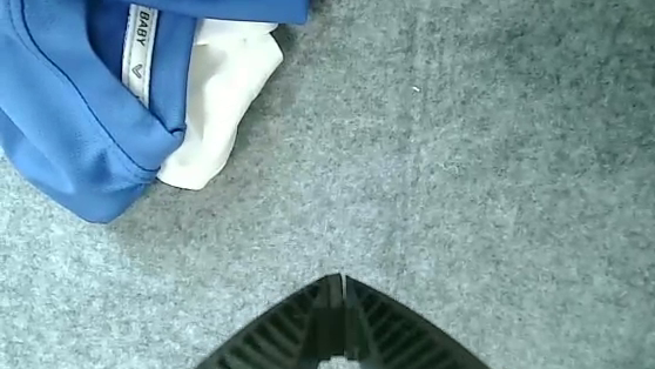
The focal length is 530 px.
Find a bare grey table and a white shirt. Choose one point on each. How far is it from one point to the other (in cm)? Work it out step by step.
Bare grey table: pixel (564, 92), depth ≈ 22.4 cm
White shirt: pixel (224, 92), depth ≈ 22.4 cm
Difference in the image plane ≈ 14.3 cm
Depth difference = 22.4 - 22.4 = 0.0 cm
Distance = √(difference in the image plane² + depth difference²) = √(14.3² + 0.0²) = 14.3 cm
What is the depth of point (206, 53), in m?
0.221
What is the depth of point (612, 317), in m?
0.234
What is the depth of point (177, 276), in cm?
27.1
